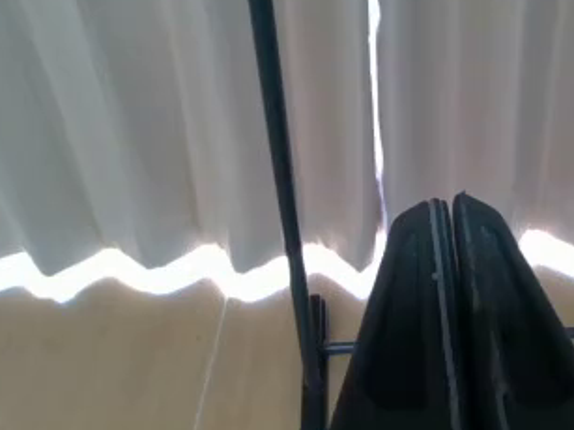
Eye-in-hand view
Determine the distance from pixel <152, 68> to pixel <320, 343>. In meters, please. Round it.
0.52m
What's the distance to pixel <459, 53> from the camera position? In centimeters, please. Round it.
92cm
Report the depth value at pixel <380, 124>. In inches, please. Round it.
40in
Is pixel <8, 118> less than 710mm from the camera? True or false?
false
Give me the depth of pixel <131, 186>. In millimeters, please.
1152mm
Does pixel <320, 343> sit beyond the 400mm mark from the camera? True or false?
true
